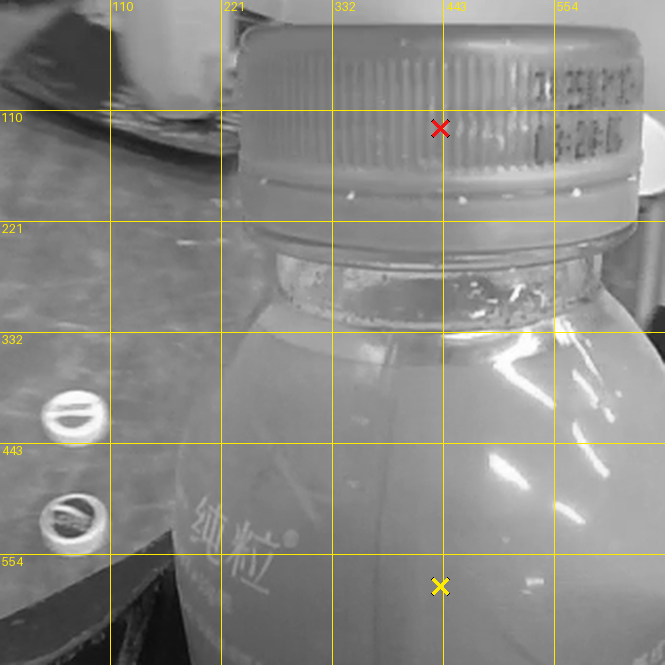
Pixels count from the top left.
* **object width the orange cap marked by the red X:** 18 millimeters
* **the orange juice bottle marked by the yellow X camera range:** 71 millimeters
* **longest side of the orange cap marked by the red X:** 35 millimeters
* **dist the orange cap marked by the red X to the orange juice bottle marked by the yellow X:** 38 millimeters
